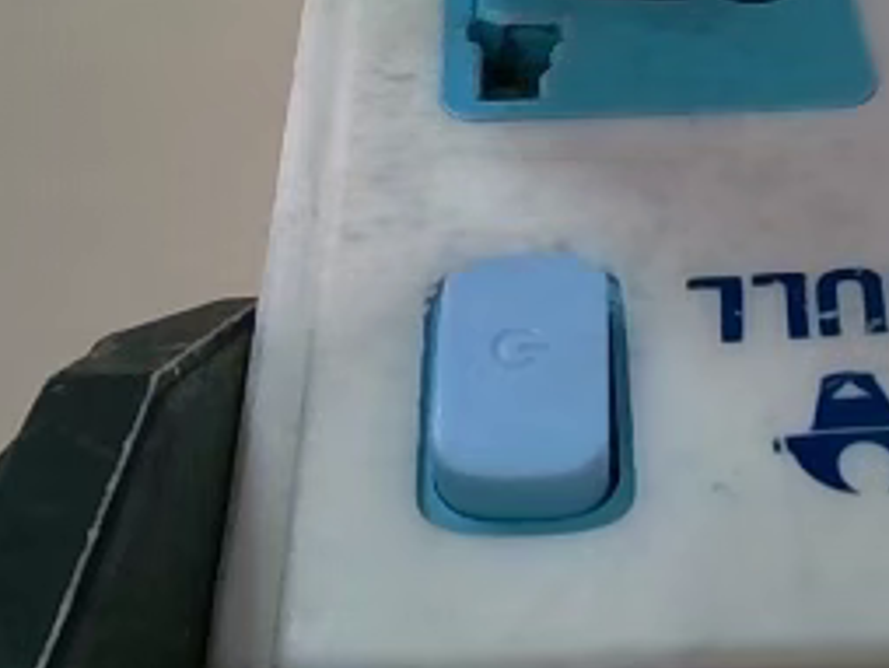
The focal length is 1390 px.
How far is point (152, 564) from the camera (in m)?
0.069
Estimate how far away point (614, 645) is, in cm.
7.4
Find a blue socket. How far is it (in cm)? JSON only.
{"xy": [663, 22], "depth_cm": 10.5}
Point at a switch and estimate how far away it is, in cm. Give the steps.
Position in the image: (519, 396)
Opposite edges: (421, 393), (624, 393)
Size in pixels = 624 - 421 = 203 px
Actual size ≈ 1.2 cm
Distance = focal length * actual size / size in pixels = 1390 * 1.2 / 203 = 8.2 cm
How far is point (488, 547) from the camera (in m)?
0.078
